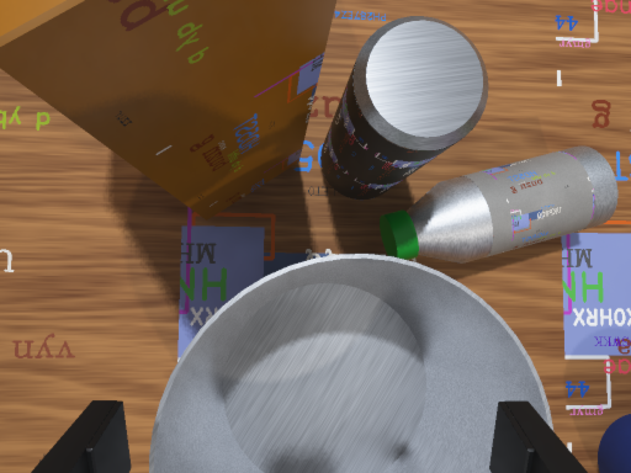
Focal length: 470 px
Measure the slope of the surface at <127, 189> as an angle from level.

0 deg

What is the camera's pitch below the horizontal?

83 deg

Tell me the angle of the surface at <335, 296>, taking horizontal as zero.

0 deg

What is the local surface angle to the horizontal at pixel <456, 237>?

35 deg

